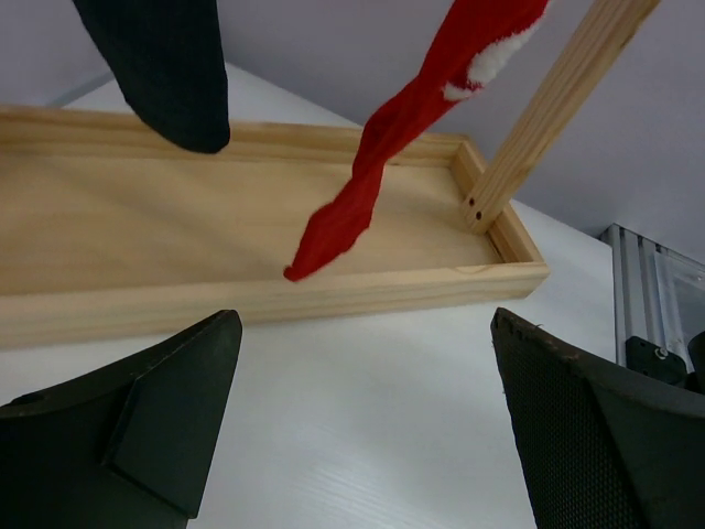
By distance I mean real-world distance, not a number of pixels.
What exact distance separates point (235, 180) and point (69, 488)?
453 mm

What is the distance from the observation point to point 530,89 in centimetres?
56.7

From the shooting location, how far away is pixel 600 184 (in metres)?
0.618

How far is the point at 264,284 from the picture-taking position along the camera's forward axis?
14.28 inches

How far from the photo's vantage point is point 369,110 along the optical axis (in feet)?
2.189

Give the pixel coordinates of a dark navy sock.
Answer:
[165,66]

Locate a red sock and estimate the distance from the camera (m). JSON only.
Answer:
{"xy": [376, 165], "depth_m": 0.182}

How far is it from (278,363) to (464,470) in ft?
0.602

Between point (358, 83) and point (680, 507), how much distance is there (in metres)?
0.660

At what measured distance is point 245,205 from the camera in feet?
1.551

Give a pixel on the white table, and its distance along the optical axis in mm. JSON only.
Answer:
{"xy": [419, 441], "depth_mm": 368}

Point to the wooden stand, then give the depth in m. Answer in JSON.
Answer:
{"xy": [143, 220], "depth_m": 0.424}

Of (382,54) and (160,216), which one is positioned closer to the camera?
(160,216)

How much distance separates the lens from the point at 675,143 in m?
0.551

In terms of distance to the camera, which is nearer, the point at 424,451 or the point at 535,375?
the point at 535,375

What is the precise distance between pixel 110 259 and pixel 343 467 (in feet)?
0.901

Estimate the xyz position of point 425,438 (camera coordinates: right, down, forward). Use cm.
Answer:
(5.8, 14.9, 37.1)

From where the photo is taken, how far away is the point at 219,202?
18.30 inches

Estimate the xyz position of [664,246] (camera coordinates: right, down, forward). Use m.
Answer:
(0.468, -0.029, 0.650)

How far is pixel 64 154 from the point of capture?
0.445m

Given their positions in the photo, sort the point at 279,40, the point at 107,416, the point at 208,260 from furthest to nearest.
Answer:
1. the point at 279,40
2. the point at 208,260
3. the point at 107,416
